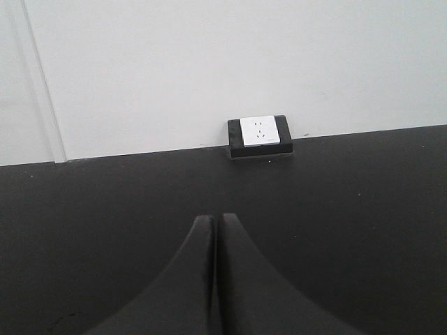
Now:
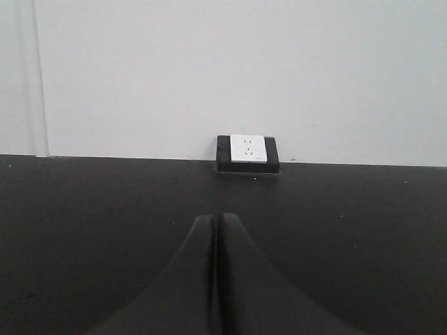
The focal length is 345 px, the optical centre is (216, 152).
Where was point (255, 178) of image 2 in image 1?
[269, 161]
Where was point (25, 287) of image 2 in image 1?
[65, 306]
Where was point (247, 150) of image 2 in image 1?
[259, 133]
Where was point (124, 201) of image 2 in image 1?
[145, 202]
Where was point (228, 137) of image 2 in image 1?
[238, 121]
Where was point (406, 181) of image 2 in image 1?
[423, 145]
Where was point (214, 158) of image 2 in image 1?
[227, 143]
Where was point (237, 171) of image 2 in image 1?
[250, 155]
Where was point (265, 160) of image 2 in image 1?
[277, 141]
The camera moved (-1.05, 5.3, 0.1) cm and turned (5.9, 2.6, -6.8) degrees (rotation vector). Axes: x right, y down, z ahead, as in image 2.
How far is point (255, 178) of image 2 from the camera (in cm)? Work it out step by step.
Match in image 1: (269, 161)
Lens distortion: small
Without the rotation = (269, 161) rotated by (-5.9, -2.6, 6.8) degrees = (250, 202)
Shift in y = 202 − 178 = 24 px
Pixels from centre = 202 − 152 = 50 px
Depth = (focal length × move down − pixels from centre × move ahead) / shift = (345 × 5.3 − 50 × 0.1) / 24 = (1828.5 − 5) / 24 = 1823.5 / 24 = 76.0 cm
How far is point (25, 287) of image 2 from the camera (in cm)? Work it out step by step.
Match in image 1: (65, 306)
Lens distortion: small
Without the rotation = (65, 306) rotated by (-5.9, -2.6, 6.8) degrees = (17, 333)
Shift in y = 333 − 287 = 46 px
Pixels from centre = 333 − 152 = 181 px
Depth = (focal length × move down − pixels from centre × move ahead) / shift = (345 × 5.3 − 181 × 0.1) / 46 = (1828.5 − 18.1) / 46 = 1810.4 / 46 = 39.4 cm
